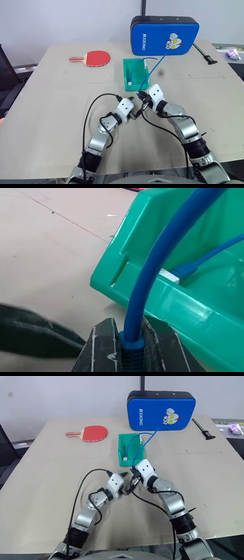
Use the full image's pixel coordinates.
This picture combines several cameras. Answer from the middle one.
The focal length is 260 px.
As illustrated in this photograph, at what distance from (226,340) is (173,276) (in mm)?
75

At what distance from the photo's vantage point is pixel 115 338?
78 mm

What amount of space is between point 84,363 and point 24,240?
0.672ft

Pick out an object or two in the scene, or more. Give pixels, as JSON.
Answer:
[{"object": "blue cable", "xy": [159, 265]}]

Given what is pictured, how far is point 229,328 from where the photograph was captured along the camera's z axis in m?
0.14

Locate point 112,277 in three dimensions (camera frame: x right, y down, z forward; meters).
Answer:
(-0.006, -0.001, 0.164)

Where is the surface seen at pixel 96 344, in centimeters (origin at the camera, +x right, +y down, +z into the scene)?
(-0.7, 1.9, 7.5)

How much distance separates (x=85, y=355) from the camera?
7.1 centimetres

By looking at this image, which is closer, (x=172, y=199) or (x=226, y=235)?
(x=172, y=199)

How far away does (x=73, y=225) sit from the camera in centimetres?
28.1

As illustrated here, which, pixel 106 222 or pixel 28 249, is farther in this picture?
pixel 106 222

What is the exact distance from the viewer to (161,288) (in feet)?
0.51

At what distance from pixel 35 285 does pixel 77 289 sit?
3.3 centimetres

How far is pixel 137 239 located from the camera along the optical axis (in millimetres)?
171

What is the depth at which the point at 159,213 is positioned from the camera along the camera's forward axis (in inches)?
7.09

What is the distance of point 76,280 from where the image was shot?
0.689 feet

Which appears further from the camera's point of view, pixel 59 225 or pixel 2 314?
pixel 59 225
